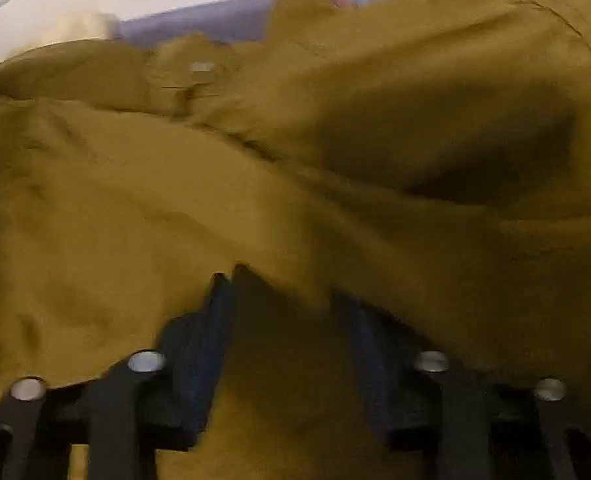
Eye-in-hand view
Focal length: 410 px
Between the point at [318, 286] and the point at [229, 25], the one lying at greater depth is the point at [229, 25].
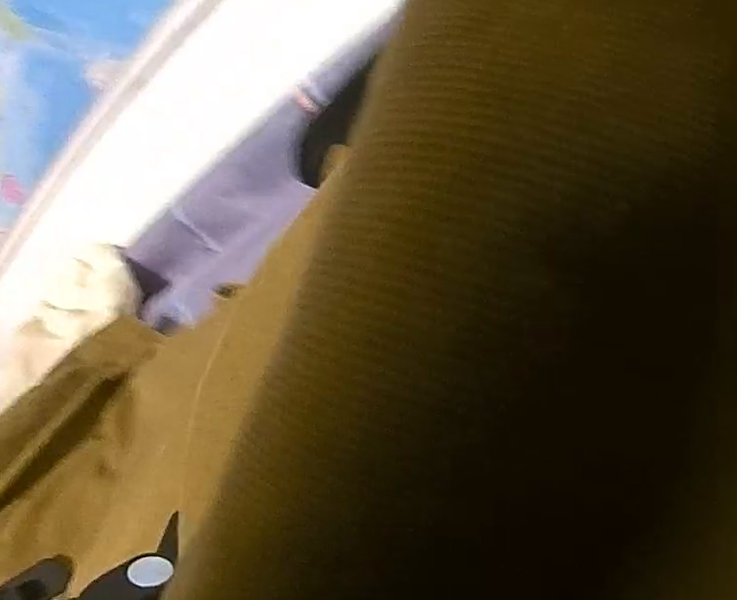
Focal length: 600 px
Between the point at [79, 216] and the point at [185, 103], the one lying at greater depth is the point at [79, 216].
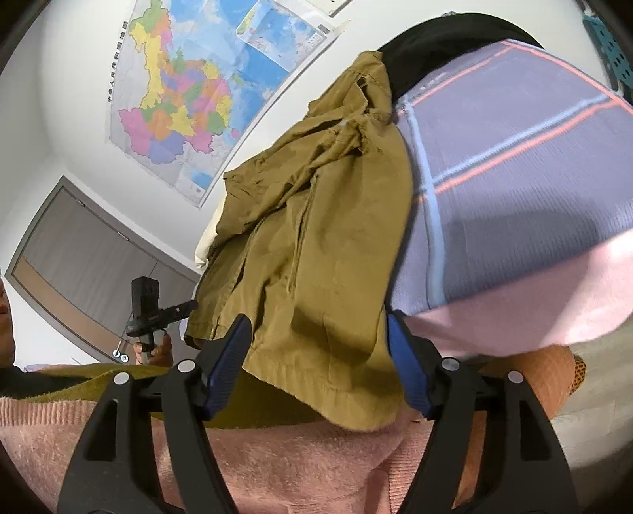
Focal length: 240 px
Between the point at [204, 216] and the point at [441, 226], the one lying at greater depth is the point at [204, 216].
